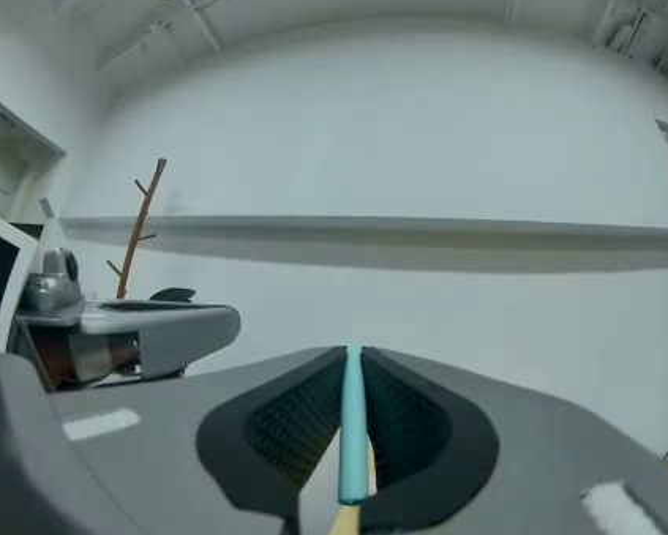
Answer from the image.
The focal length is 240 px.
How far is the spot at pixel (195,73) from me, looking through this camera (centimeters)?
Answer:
143.5 centimeters.
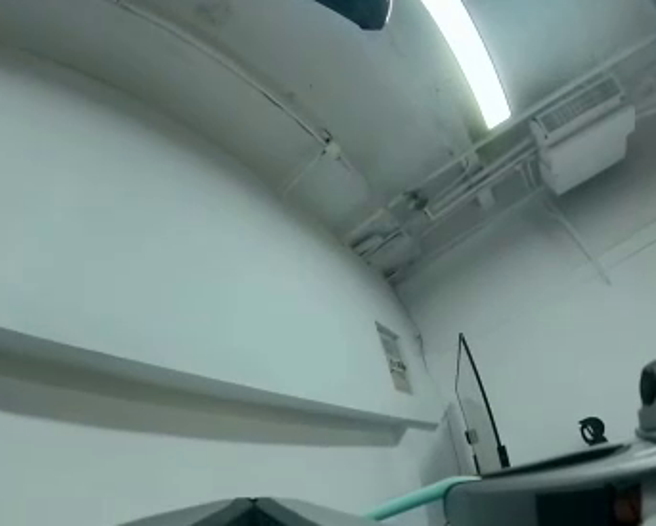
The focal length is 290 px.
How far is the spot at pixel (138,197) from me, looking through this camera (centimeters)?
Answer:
93.6 centimeters.
